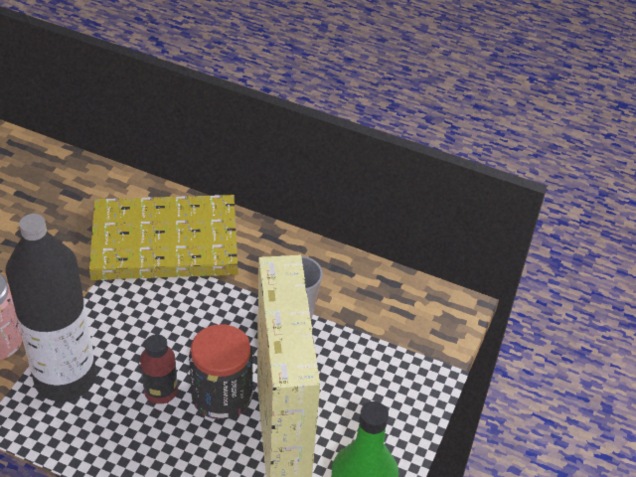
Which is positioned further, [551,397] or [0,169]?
[551,397]

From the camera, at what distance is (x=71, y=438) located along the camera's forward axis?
1393 mm

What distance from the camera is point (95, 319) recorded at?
1537mm

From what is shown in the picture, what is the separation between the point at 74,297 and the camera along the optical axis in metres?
1.310

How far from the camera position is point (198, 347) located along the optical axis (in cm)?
136.7

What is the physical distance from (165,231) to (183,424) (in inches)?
13.81

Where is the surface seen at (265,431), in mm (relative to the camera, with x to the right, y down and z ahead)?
(-67, 248, 1319)

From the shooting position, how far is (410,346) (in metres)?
1.532

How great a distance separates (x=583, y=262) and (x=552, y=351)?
0.356 m

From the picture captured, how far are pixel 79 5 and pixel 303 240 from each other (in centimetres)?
238.9

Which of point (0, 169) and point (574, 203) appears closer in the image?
point (0, 169)

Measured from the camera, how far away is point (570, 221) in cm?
309.0

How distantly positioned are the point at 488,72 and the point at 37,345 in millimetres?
2538

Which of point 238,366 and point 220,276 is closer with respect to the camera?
point 238,366

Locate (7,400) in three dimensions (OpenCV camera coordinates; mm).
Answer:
(-431, 226, 1430)

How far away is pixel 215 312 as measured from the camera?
155.8 centimetres

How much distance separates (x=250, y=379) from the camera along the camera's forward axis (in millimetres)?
1402

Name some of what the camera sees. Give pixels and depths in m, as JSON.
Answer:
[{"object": "bottle", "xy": [158, 370], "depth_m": 1.384}]
